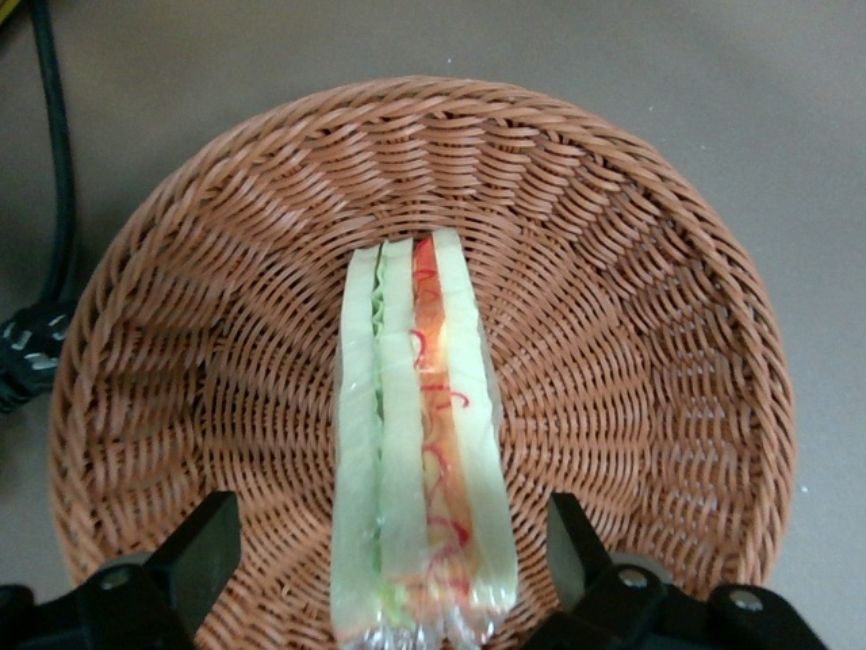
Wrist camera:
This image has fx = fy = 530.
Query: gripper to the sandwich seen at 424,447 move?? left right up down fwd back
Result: 0.3 in right, 0.8 in up, 0.2 in back.
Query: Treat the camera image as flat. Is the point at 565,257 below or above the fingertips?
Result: Above.
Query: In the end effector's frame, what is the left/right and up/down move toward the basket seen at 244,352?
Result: 3.0 in left, 1.2 in up.
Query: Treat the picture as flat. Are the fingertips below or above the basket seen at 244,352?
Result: Below.
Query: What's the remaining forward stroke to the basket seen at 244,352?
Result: 3.2 in.
